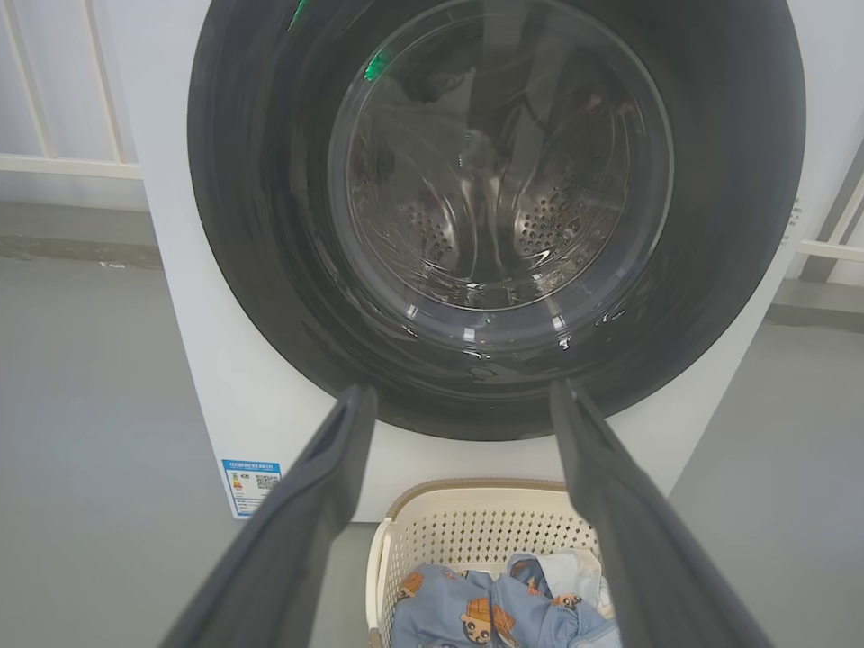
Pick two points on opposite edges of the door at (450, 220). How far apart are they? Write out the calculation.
True size ≈ 45.8 cm
Edge pixels: (201, 220), (787, 220)
Apparent size = 787 - 201 = 586 px
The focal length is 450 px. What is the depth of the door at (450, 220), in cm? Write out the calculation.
Distance = focal length · true size / apparent size = 450 · 45.8 / 586 = 35.2 cm
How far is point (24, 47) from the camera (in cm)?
88.0
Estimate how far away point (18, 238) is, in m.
1.009
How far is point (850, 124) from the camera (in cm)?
35.3
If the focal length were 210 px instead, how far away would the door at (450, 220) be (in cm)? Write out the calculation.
Distance = focal length · true size / apparent size = 210 · 45.8 / 586 = 16.4 cm
